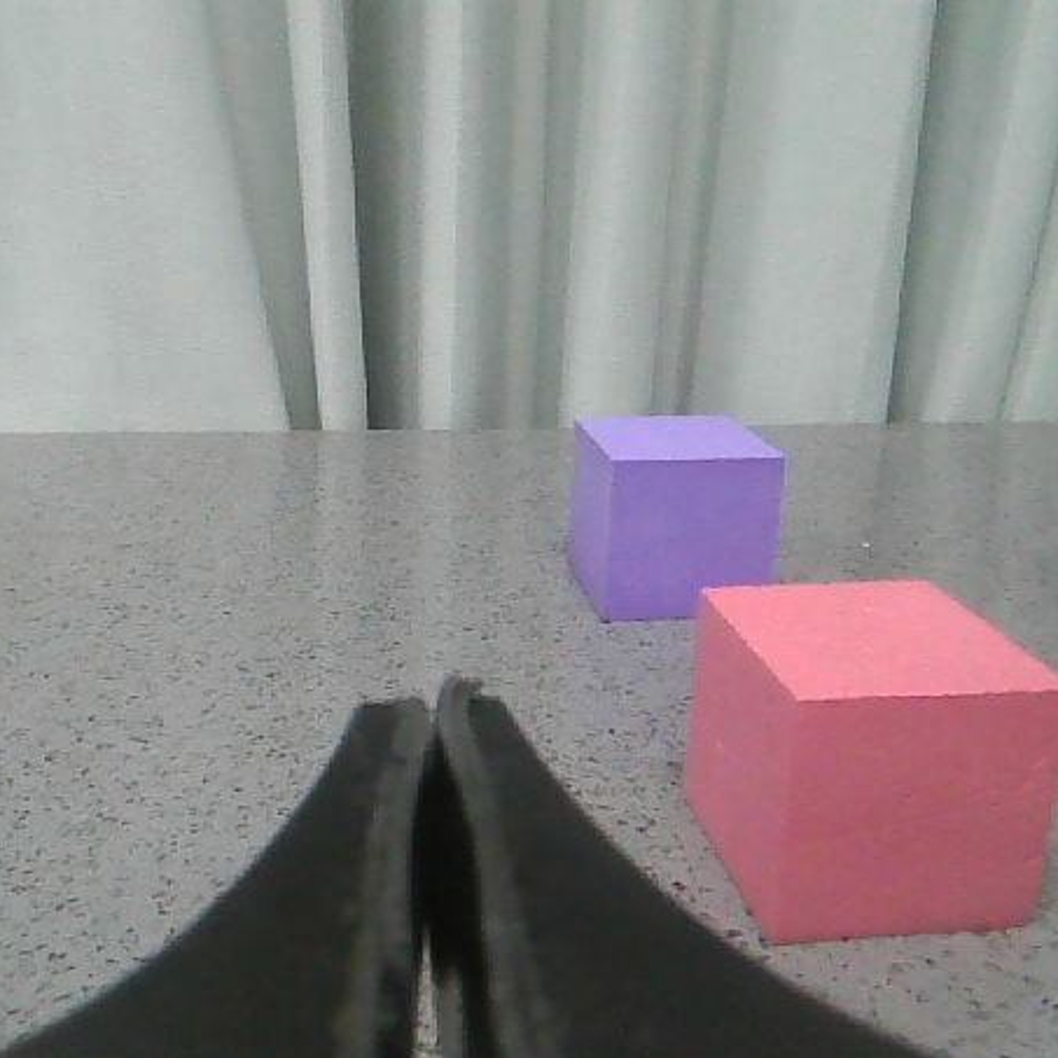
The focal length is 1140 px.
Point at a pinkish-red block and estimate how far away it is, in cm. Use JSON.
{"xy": [874, 760], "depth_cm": 23.5}
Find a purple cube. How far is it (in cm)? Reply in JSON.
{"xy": [676, 496], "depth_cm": 39.1}
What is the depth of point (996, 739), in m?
0.236
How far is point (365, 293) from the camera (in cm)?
65.5
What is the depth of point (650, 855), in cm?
27.6
